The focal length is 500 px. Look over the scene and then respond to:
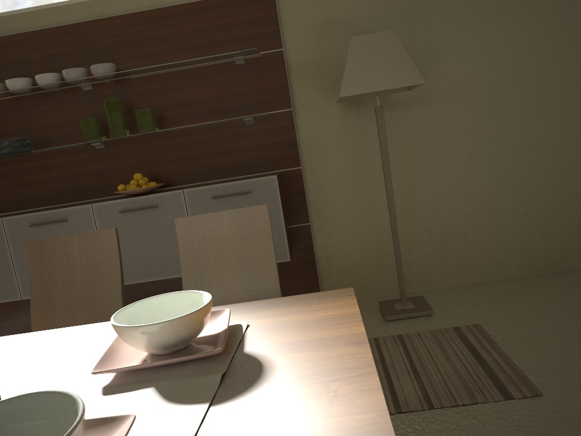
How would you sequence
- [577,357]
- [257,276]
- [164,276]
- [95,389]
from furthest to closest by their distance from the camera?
[164,276] → [577,357] → [257,276] → [95,389]

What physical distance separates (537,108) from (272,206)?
6.38 ft

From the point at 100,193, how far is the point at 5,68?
1.07 metres

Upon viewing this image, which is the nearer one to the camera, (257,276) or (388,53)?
(257,276)

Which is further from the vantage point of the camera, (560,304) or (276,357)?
(560,304)

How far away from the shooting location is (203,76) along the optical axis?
347 centimetres

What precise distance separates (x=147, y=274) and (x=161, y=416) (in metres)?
2.57

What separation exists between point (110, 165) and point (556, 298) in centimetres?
312

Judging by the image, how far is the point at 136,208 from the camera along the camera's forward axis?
10.8 ft

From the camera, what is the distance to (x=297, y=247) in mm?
3630

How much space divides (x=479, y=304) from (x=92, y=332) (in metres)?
2.61

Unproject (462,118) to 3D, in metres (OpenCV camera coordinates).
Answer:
(1.19, -0.69, 3.48)

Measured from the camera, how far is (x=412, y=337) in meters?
2.94

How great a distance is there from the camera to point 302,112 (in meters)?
3.52

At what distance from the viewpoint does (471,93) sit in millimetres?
3454

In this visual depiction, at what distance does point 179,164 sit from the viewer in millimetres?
3571

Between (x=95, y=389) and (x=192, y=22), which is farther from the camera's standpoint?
(x=192, y=22)

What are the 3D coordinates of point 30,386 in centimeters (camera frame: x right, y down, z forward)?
(-58, 37, 111)

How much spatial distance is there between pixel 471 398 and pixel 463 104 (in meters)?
2.05

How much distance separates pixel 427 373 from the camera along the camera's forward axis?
2.50 m

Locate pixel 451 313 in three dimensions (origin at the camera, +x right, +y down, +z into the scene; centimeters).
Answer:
(103, 61, 322)

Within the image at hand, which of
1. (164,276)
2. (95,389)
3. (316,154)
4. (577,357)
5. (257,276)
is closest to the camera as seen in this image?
(95,389)

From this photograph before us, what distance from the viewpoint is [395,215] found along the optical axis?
3.27 metres
